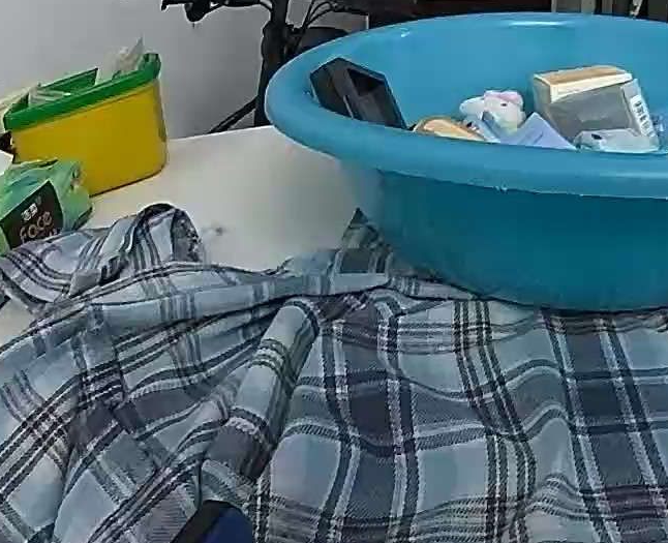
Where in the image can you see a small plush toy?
(493, 108)

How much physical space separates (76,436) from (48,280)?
0.441 ft

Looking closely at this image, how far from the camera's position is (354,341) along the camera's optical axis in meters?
0.278

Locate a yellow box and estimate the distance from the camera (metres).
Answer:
(92, 126), 0.483 metres

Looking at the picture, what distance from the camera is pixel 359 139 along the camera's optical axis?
0.770ft

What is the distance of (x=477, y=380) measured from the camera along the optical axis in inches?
10.20

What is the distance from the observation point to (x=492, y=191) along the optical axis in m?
0.233

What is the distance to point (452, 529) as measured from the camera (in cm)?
19.8

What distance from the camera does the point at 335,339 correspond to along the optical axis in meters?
0.275

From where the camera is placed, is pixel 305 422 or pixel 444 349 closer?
pixel 305 422

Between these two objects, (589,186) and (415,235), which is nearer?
(589,186)

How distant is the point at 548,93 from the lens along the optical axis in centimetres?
40.2

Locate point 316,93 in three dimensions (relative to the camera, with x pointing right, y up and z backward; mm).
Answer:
(-13, 99, -350)

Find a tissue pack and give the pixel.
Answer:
(32, 214)

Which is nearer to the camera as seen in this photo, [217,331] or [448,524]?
[448,524]

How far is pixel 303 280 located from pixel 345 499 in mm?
112

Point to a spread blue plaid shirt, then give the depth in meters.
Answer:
(496, 452), 0.218 meters

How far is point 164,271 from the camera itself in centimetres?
32.7

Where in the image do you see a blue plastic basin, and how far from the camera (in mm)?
(578, 233), 231 mm

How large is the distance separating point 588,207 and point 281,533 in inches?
6.21

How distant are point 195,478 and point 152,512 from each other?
0.020m

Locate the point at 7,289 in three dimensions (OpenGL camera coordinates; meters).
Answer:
(-0.187, -0.006, -0.326)
